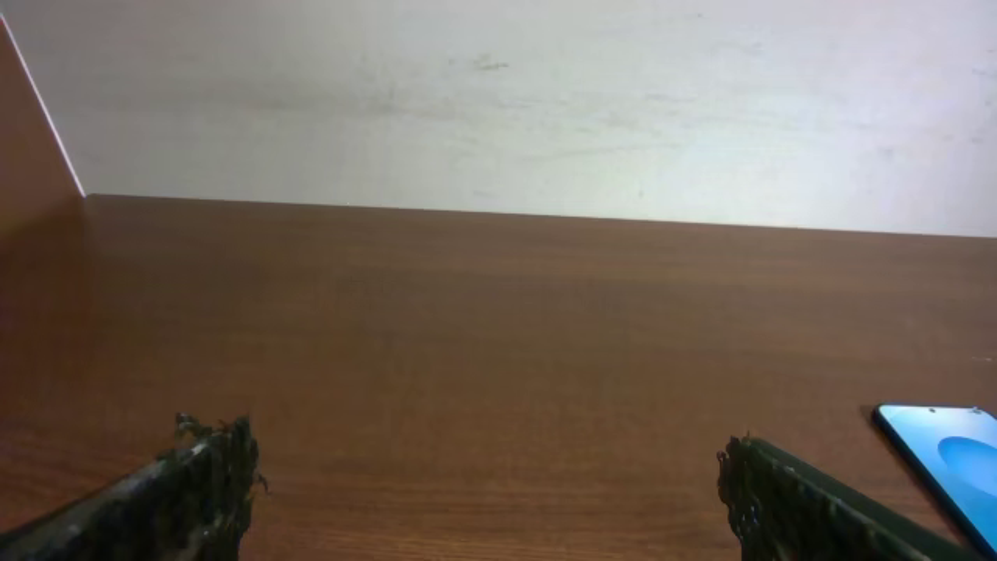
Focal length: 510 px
teleop check: sideways distance from claw to the phone?
(A) 0.285 meters right (B) 0.285 meters left
Answer: (A) 0.285 meters right
How much does the wrist need to advance for the fingertips to be even with the phone?
(A) 0.066 meters (B) 0.174 meters (C) 0.107 meters (D) 0.283 meters
Answer: (B) 0.174 meters
